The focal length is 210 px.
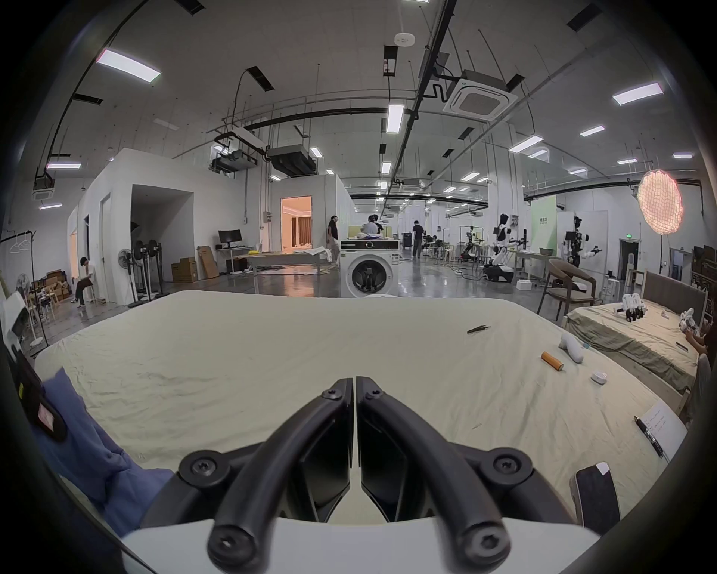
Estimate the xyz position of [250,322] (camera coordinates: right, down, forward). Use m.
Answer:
(-0.392, 0.126, 0.700)

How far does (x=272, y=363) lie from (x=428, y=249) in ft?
25.456

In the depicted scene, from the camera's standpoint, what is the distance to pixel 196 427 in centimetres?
23.5

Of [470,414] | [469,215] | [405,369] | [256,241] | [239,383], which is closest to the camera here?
[470,414]

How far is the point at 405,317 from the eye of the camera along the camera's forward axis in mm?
754

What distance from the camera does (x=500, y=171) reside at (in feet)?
17.485

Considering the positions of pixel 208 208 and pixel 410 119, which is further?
pixel 208 208

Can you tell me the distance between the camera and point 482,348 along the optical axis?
0.506m

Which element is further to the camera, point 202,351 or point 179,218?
point 179,218

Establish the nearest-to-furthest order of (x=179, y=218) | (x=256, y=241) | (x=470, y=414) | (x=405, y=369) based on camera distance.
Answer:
(x=470, y=414)
(x=405, y=369)
(x=179, y=218)
(x=256, y=241)

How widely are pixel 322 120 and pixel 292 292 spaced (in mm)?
6333

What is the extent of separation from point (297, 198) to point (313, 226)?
4.014 ft

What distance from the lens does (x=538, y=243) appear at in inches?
155.96

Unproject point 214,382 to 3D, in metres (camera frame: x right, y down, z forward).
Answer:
(-0.311, 0.205, 0.359)

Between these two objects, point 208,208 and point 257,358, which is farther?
point 208,208

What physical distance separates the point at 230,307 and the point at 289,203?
705.7 centimetres

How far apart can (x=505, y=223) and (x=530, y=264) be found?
4.911 feet

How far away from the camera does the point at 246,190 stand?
592.4cm

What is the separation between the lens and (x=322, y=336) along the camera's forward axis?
0.612 meters

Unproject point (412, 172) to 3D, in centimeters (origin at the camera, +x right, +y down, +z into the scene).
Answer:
(214.9, -463.2, 755.1)

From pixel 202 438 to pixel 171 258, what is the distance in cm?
668.2

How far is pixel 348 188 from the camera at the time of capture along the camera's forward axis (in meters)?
7.917

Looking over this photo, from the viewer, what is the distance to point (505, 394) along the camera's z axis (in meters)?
0.318
